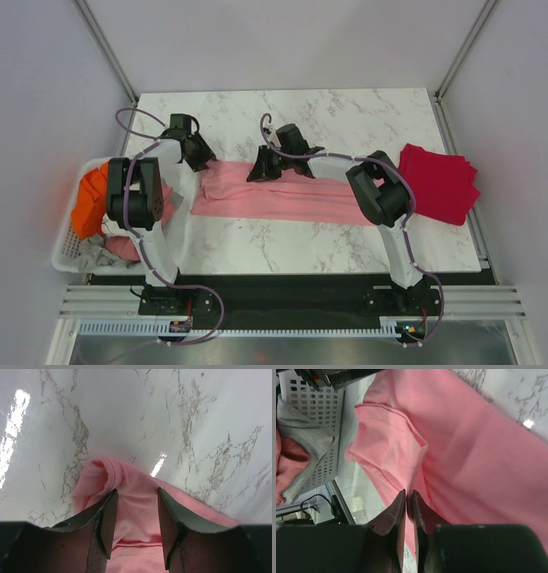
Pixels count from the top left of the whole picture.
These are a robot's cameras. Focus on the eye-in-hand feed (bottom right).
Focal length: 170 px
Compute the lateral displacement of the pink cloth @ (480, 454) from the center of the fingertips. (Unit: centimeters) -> right: 5.8 cm
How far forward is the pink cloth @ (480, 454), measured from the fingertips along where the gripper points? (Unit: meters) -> 0.016 m
